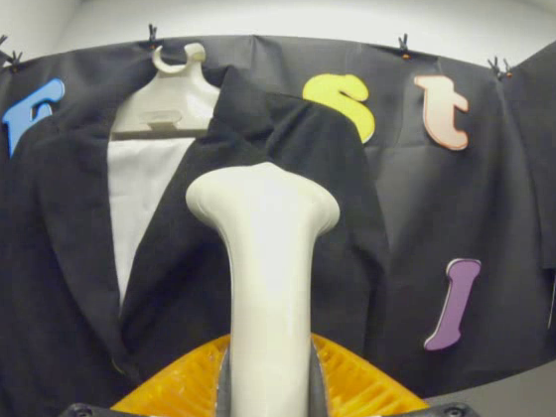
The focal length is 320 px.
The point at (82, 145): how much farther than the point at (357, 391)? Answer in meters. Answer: 0.177 metres.
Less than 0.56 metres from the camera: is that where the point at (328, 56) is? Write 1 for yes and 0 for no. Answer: 0
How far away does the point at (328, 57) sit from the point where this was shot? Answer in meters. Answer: 0.869 metres.
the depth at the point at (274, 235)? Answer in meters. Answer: 0.146 metres.
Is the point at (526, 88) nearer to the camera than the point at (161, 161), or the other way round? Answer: The point at (161, 161).
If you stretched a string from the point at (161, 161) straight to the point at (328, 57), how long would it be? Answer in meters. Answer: 0.809 metres.
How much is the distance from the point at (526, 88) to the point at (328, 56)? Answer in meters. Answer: 0.677 metres.
